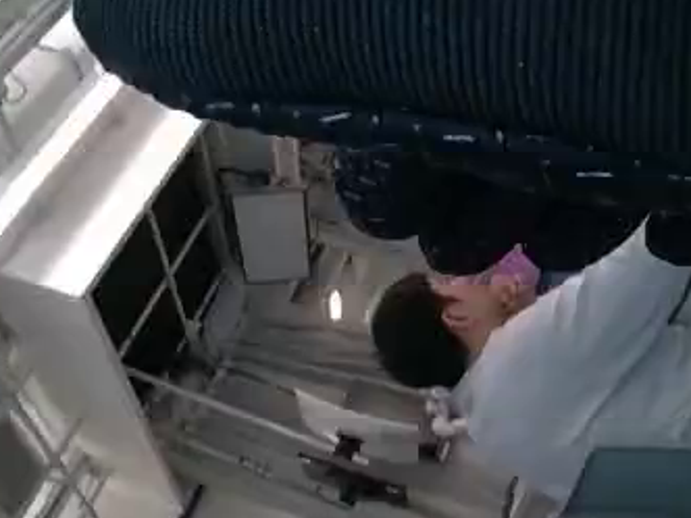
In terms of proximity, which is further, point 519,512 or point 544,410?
point 519,512

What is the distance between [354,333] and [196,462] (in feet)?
4.333

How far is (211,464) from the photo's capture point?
4675 millimetres

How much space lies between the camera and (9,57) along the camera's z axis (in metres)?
3.103

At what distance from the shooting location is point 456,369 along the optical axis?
62.44 inches

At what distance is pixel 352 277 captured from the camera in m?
5.716

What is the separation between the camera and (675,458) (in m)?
1.265

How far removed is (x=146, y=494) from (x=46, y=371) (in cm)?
121.8

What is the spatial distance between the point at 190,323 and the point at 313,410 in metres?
1.630

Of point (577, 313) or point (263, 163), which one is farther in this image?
point (263, 163)

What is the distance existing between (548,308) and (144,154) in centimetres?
256.7

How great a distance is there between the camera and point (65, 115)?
3.141 meters

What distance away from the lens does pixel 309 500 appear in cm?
446.7

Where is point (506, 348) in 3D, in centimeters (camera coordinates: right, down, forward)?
(27.6, 15.3, 140.4)

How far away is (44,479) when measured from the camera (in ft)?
13.623

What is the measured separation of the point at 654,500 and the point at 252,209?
379.4 centimetres

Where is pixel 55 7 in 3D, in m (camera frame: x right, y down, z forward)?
(-1.037, -0.904, 3.339)

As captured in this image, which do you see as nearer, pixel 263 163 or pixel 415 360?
pixel 415 360

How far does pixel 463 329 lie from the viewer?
1573mm

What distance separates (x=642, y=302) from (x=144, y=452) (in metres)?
3.346

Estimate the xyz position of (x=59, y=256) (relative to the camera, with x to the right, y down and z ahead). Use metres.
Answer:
(-1.043, 0.004, 3.291)
